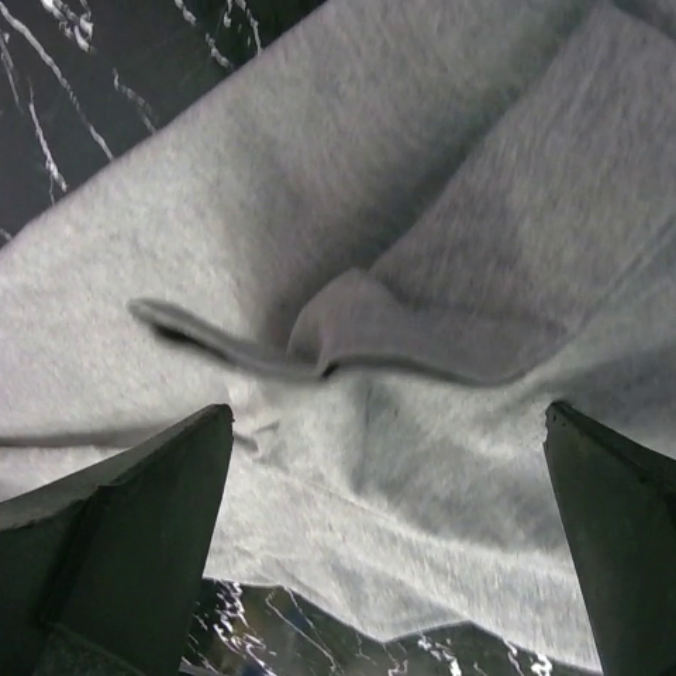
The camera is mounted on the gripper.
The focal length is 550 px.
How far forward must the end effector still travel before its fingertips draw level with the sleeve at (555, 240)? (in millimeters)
Around 22 mm to go.
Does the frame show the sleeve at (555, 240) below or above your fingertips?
The sleeve at (555, 240) appears above the fingertips in the frame.
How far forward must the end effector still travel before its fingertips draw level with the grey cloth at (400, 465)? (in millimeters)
Around 9 mm to go.
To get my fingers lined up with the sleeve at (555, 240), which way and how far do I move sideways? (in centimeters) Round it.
Approximately 4 cm right.
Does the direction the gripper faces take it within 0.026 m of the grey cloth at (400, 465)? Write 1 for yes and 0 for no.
0
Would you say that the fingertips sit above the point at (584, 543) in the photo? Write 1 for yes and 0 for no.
1.
